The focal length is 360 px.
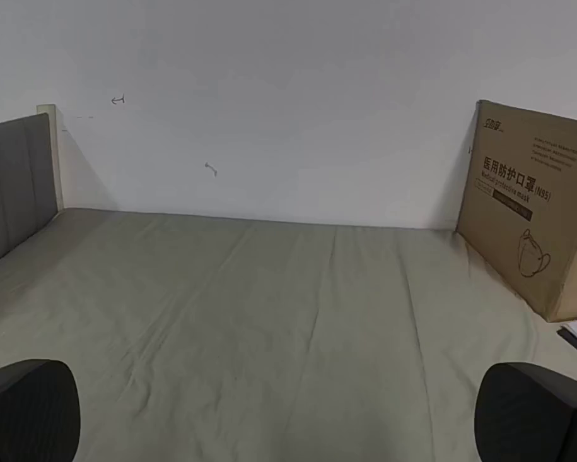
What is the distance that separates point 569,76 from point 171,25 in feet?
4.981

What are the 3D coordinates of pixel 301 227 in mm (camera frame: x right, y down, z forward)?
(44, -11, 1183)

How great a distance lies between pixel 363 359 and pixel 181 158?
85.6 centimetres

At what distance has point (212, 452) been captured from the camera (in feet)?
1.417

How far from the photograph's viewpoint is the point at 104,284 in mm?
768

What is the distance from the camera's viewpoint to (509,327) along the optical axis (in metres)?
0.726

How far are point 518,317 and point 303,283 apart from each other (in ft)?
1.809

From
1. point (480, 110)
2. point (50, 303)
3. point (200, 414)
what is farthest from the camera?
point (480, 110)

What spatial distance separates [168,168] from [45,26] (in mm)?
698

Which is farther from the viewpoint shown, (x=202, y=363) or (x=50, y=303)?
(x=50, y=303)

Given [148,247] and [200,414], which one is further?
[148,247]

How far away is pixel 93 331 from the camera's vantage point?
0.619 metres

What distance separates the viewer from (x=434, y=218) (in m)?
1.275

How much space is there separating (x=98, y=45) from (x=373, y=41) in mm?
912

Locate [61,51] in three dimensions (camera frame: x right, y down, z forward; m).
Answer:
(-0.782, -0.597, 0.960)

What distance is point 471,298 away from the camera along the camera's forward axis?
2.764ft

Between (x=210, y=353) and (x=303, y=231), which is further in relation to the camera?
(x=303, y=231)

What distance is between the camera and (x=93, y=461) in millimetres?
377

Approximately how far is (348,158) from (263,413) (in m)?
0.875

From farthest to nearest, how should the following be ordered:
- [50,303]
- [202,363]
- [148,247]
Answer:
[148,247], [50,303], [202,363]

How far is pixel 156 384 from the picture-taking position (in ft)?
1.741

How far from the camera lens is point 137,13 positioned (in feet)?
3.074

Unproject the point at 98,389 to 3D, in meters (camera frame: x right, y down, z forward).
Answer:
(-0.302, 0.264, 0.494)
